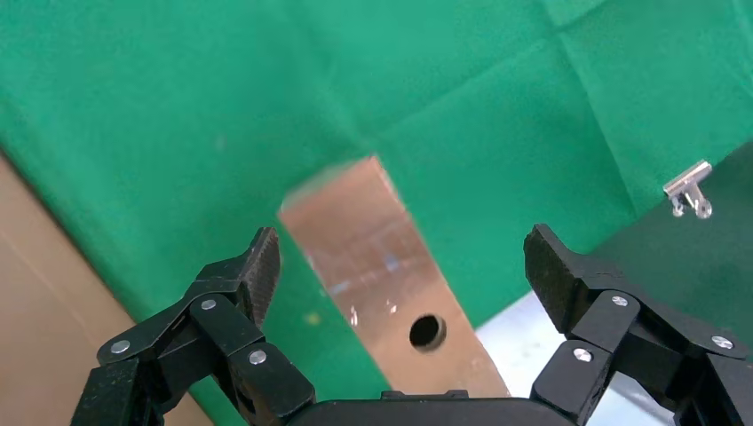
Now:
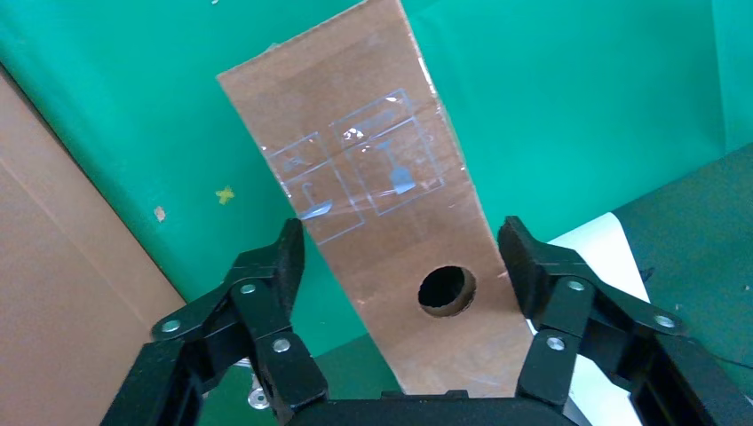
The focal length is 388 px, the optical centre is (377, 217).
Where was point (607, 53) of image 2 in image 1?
[526, 145]
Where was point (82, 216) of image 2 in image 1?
[97, 315]
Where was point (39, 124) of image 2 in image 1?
[64, 238]
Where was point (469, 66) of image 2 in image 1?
[420, 163]
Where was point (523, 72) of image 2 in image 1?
[463, 164]
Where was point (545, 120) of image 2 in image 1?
[487, 199]
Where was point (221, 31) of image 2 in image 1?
[220, 153]
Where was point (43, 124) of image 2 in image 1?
[67, 238]
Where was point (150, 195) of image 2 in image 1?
[156, 291]
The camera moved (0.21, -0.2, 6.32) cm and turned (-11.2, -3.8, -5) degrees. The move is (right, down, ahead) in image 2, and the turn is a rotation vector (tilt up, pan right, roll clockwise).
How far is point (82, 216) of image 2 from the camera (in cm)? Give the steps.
Match in image 1: (97, 315)
Lens distortion: small
Corrected for the turn = (97, 315) rotated by (11.2, 3.8, 5) degrees = (136, 213)
Shift in x = 136 − 82 = 54 px
Pixels from centre = 136 − 377 = -241 px
Depth = (focal length × move right − pixels from centre × move ahead) / shift = (388 × 0.21 − (-241) × 6.32) / 54 = (81.48 − (-1523.12)) / 54 = 1604.6 / 54 = 29.7 cm
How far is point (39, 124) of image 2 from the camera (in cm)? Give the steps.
Match in image 1: (64, 238)
Lens distortion: small
Corrected for the turn = (64, 238) rotated by (11.2, 3.8, 5) degrees = (103, 137)
Shift in x = 103 − 39 = 64 px
Pixels from centre = 103 − 377 = -274 px
Depth = (focal length × move right − pixels from centre × move ahead) / shift = (388 × 0.21 − (-274) × 6.32) / 64 = (81.48 − (-1731.68)) / 64 = 1813.16 / 64 = 28.3 cm
